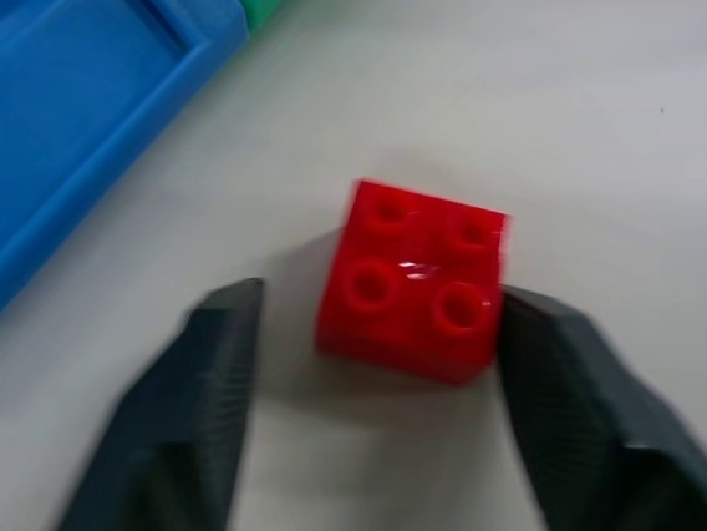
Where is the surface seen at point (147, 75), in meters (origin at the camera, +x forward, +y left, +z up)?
(0.092, 0.039, 0.036)

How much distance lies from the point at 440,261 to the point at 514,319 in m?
0.017

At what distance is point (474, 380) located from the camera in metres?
0.098

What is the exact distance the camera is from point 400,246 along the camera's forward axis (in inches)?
3.75

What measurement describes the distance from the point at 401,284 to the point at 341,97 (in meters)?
0.064

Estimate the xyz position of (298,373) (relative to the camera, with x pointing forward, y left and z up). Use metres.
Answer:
(0.100, 0.011, -0.022)

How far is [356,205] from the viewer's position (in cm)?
9.9

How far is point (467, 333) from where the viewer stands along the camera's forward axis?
3.52 inches

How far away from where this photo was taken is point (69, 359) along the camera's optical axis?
100 millimetres

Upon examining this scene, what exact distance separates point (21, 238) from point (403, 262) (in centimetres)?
6.7

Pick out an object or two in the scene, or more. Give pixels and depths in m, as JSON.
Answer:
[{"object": "red block", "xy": [415, 279], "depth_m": 0.093}]

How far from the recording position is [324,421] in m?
0.097

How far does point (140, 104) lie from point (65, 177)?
0.020m

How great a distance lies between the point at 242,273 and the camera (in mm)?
108

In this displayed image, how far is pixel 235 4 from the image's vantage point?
103 millimetres
